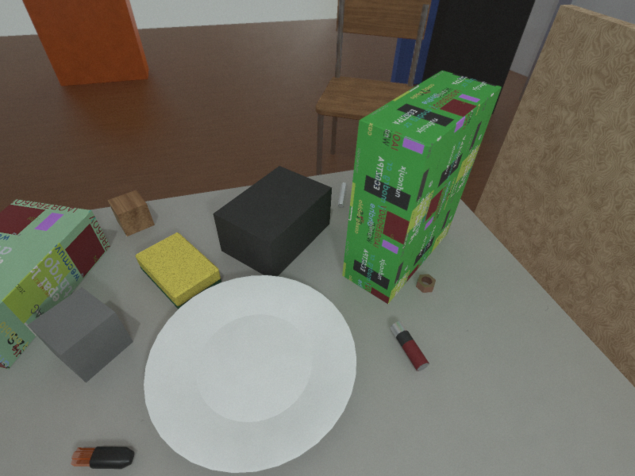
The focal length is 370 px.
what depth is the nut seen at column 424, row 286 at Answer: 42.3cm
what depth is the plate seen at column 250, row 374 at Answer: 35.0cm
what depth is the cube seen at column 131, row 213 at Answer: 46.9cm
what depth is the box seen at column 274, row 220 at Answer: 41.8cm
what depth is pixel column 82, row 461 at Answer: 29.0cm
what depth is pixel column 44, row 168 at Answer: 208.4cm
